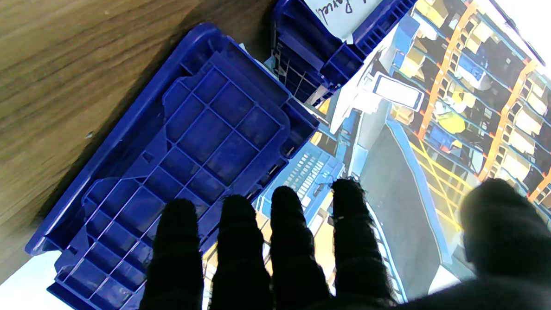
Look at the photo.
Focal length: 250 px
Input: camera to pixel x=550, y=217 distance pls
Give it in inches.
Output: It's roughly 26.3in from the lens.
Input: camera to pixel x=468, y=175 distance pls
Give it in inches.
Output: It's roughly 25.1in from the lens.
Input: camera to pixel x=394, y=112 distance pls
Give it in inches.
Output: It's roughly 25.5in from the lens.
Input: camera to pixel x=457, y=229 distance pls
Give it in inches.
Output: It's roughly 22.5in from the lens.
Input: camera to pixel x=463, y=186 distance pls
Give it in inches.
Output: It's roughly 24.4in from the lens.
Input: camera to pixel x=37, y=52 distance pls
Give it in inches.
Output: It's roughly 5.2in from the lens.
